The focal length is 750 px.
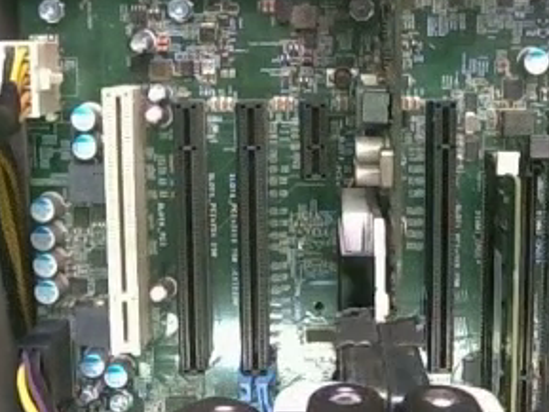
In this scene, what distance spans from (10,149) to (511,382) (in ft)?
0.586

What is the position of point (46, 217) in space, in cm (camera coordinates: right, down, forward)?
(-7.3, 0.3, 24.9)

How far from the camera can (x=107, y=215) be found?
239 millimetres

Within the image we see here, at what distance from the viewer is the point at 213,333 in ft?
0.850

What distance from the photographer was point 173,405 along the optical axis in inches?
10.44

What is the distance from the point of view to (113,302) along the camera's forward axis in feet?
0.807

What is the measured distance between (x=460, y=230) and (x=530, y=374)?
0.055 meters

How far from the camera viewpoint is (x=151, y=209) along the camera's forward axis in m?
0.251

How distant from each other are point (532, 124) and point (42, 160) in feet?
0.524

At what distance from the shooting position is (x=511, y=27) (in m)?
0.232

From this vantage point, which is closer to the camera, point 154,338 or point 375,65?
point 375,65

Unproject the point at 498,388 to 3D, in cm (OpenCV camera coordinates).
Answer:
(7.5, 6.1, 25.3)

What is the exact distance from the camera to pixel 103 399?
0.266 metres

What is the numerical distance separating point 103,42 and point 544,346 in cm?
17.7

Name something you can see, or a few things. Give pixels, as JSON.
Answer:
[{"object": "gpu", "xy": [363, 226]}]

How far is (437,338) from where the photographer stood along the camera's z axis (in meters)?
0.251

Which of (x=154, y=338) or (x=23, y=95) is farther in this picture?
(x=154, y=338)

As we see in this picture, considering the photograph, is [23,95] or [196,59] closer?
[23,95]
